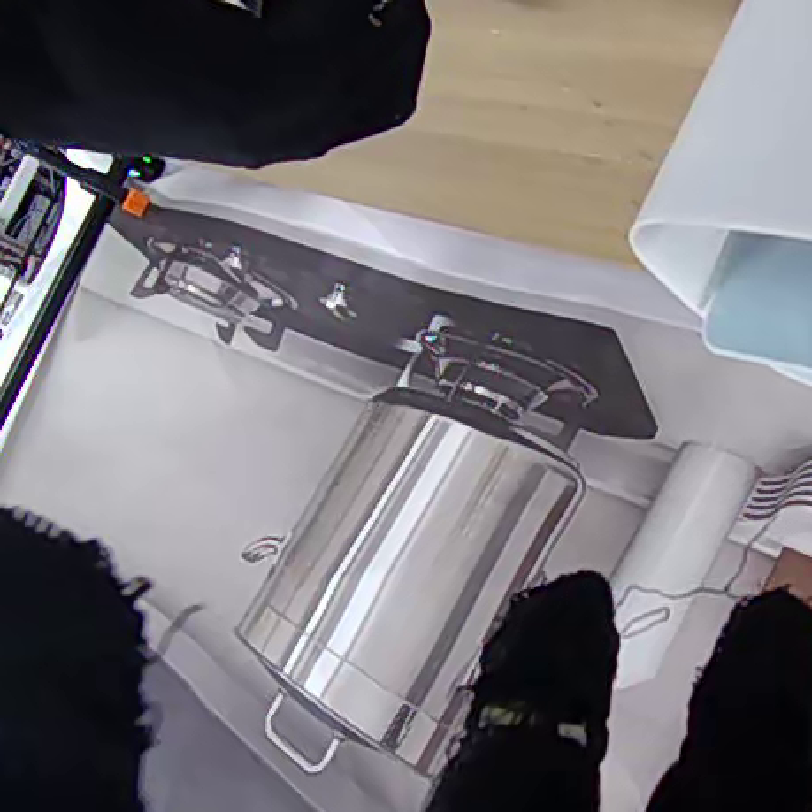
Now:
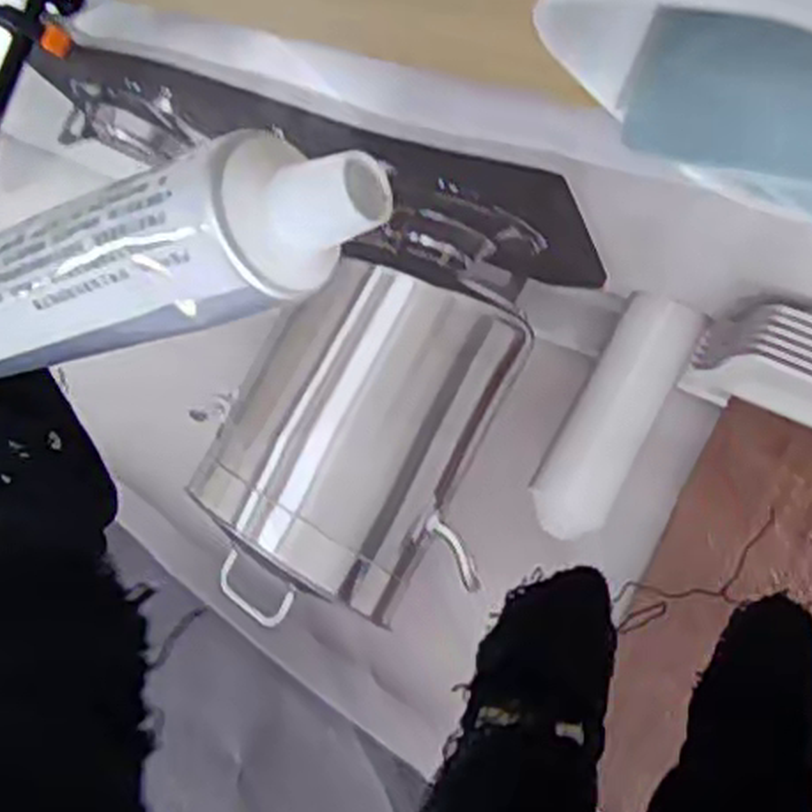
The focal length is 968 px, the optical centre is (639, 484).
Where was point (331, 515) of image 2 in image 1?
[379, 660]
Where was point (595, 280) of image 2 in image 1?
[646, 431]
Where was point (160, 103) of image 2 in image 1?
[230, 260]
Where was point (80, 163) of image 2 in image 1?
[151, 315]
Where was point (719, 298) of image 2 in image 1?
[769, 449]
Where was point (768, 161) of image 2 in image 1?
out of view
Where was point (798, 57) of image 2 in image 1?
out of view
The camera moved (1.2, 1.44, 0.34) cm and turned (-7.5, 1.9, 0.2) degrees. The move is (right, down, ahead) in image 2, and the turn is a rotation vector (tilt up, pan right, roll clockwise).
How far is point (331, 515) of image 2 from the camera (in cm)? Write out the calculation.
Match in image 1: (379, 660)
Lens distortion: small
With the camera's turn undone = (379, 660) rotated by (7.5, -1.9, -0.2) degrees = (349, 533)
Shift in x = 349 - 331 = 18 px
Pixels from centre = 349 - 639 = -290 px
Depth = (focal length · move right - pixels from centre · move ahead) / shift = (968 · 1.2 - (-290) · 0.34) / 18 = (1161.6 - (-98.6)) / 18 = 1260.2 / 18 = 70.0 cm
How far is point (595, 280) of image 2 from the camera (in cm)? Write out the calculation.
Match in image 1: (646, 431)
Lens distortion: small
With the camera's turn undone = (646, 431) rotated by (7.5, -1.9, -0.2) degrees = (613, 302)
Shift in y = 302 - 280 = 22 px
Pixels from centre = 302 - 484 = -182 px
Depth = (focal length · move down - pixels from centre · move ahead) / shift = (968 · 1.44 - (-182) · 0.34) / 22 = (1393.92 - (-61.88)) / 22 = 1455.8 / 22 = 66.2 cm
